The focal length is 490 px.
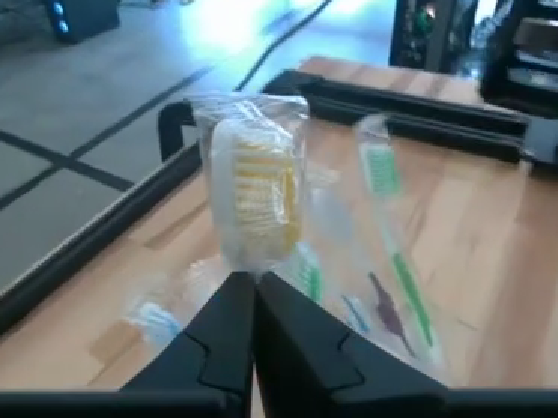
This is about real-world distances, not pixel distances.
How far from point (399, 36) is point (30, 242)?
180.6 centimetres

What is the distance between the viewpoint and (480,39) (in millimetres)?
2415

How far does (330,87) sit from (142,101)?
2.12 m

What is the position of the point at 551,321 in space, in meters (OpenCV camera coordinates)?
(0.200, 0.083, 0.392)

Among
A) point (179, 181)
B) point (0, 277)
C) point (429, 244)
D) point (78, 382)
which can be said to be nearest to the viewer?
point (78, 382)

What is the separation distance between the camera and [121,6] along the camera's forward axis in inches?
154.61

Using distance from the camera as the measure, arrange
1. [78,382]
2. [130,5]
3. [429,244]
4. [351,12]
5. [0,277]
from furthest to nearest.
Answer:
1. [130,5]
2. [351,12]
3. [0,277]
4. [429,244]
5. [78,382]

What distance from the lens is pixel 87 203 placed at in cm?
187.4

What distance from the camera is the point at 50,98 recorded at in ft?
8.64

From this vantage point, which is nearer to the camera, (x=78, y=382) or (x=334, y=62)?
(x=78, y=382)

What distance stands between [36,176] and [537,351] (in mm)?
2098

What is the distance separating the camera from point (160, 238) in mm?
466

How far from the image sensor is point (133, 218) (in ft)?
1.58

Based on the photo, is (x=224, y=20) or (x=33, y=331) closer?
(x=33, y=331)

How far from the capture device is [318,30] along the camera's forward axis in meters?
3.23

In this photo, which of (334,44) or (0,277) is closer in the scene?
(0,277)

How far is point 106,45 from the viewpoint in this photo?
326.0 cm

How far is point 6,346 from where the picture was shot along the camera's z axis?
1.204ft

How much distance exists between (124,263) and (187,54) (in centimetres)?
283.7

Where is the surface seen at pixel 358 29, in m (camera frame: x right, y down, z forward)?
(0.498, -1.152, 3.201)

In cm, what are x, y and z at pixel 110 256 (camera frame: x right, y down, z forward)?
(-16.1, 4.5, 44.7)

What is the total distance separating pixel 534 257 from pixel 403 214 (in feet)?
0.37

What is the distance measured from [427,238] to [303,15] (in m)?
3.35
